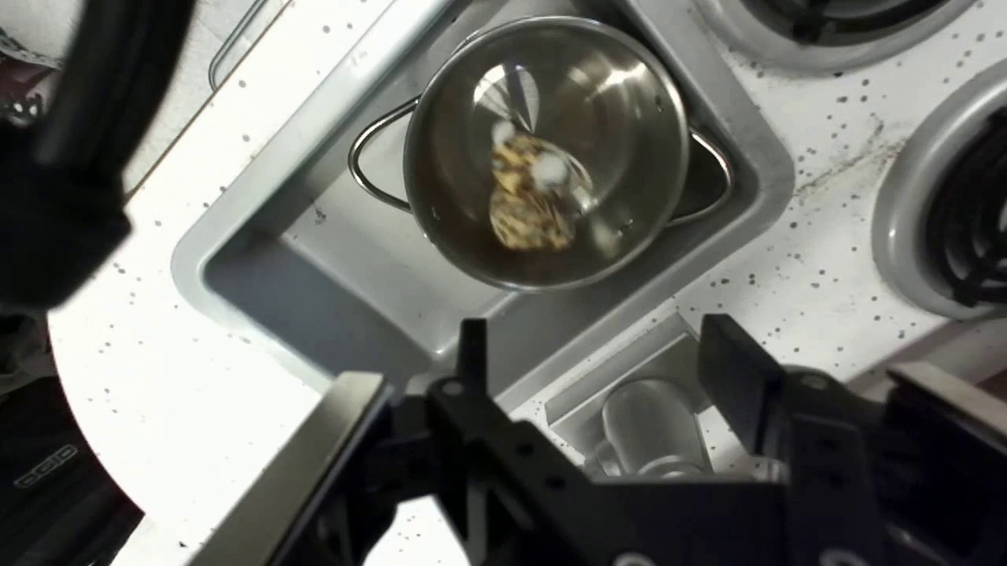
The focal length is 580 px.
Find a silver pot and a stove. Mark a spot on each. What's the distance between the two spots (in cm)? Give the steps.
Silver pot: at (554, 73), depth ≈ 23.8 cm
Stove: at (942, 197), depth ≈ 25.8 cm
Gap across the image ≈ 18.1 cm
Depth gap = 25.8 - 23.8 = 2.0 cm
Straight-line distance = √(gap across the image² + depth gap²) = √(18.1² + 2.0²) = 18.2 cm
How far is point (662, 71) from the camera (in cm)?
22.9
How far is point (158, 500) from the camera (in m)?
0.346
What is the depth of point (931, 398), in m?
0.114
